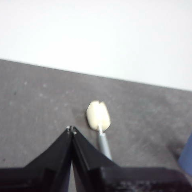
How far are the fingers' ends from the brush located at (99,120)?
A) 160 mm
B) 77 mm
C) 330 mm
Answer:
C)
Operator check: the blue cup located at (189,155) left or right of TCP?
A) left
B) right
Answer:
B)
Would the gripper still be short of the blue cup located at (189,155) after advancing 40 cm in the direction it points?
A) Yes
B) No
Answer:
B)
